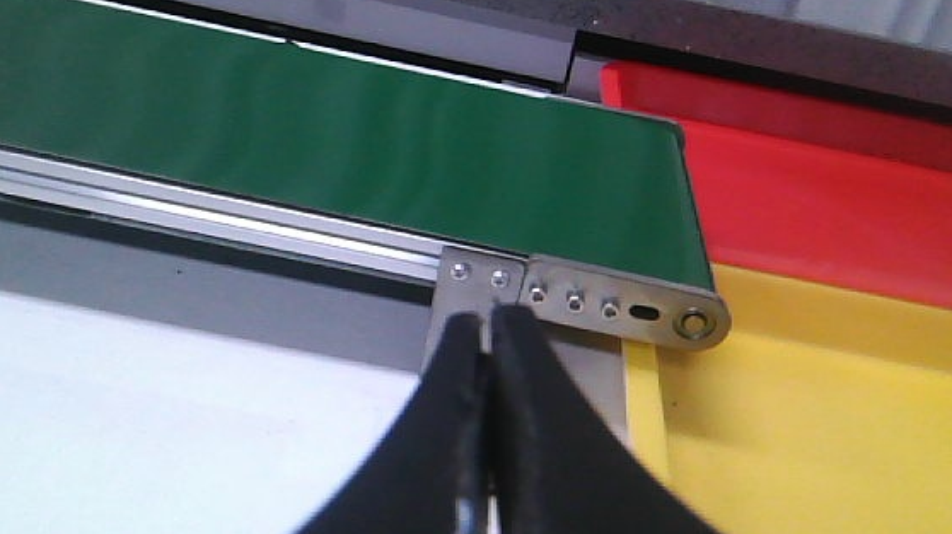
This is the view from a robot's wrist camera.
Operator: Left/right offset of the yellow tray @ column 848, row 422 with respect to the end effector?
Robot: 15.6 centimetres right to line up with the yellow tray @ column 848, row 422.
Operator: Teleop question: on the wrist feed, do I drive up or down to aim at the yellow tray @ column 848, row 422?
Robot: Move down in the image.
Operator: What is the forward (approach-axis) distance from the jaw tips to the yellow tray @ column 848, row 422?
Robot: 20.9 centimetres in the pointing direction.
